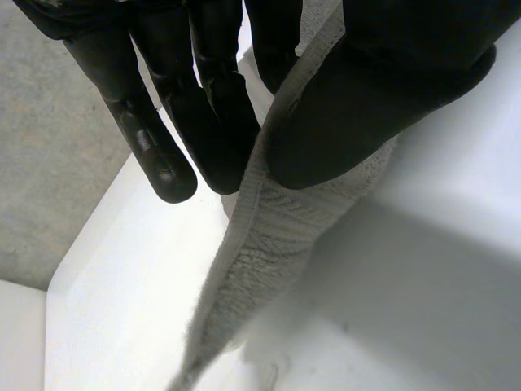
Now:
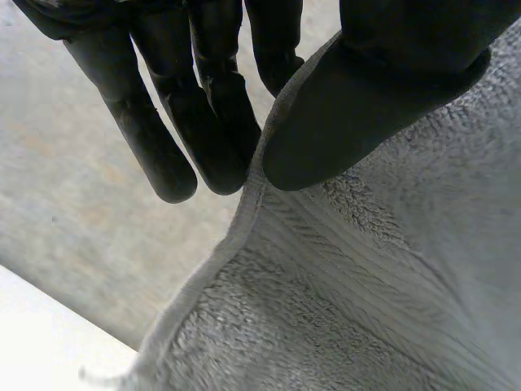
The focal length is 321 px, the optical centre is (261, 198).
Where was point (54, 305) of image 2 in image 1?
out of view
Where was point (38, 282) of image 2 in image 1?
out of view
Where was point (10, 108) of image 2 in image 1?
out of view
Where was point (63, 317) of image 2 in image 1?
out of view
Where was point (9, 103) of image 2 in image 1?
out of view
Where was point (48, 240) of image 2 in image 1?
out of view
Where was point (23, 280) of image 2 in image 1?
out of view
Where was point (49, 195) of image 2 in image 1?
out of view
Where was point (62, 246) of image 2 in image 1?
out of view
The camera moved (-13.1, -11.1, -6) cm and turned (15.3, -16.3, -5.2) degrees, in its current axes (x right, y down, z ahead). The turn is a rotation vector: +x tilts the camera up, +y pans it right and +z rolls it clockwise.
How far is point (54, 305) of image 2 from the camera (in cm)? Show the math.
Match in image 1: out of view, so can't triangulate
Depth ≈ 63.2 cm
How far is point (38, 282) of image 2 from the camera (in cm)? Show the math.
Match in image 1: out of view, so can't triangulate
Depth ≈ 63.3 cm
